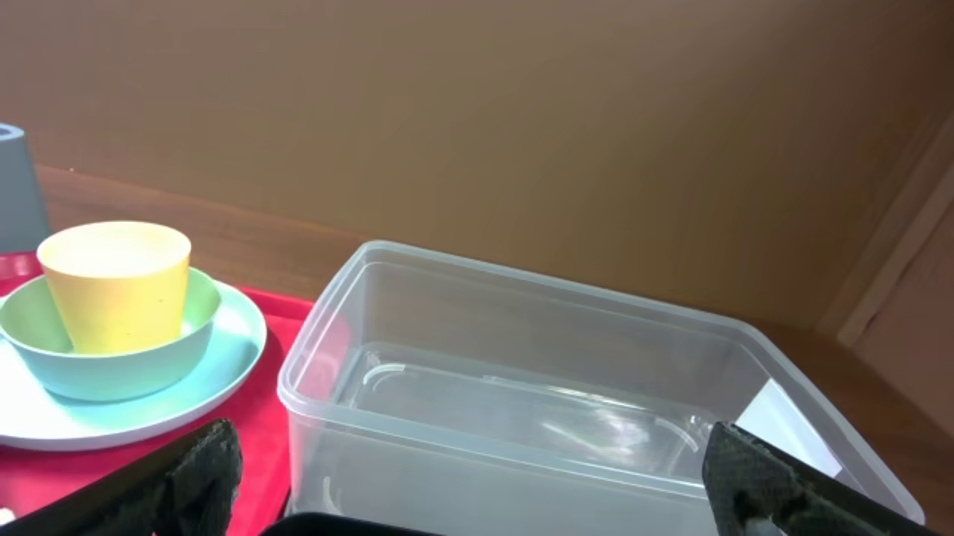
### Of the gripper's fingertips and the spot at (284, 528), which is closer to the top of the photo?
the gripper's fingertips

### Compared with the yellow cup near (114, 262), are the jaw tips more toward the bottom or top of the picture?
bottom

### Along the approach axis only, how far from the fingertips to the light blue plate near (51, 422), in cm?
13.8

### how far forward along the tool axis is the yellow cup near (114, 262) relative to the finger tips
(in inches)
7.5

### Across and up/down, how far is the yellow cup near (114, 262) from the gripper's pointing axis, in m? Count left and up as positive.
0.218, -0.047

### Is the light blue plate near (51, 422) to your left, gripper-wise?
yes

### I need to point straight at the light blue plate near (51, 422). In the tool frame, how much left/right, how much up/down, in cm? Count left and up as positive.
24.1, -12.3

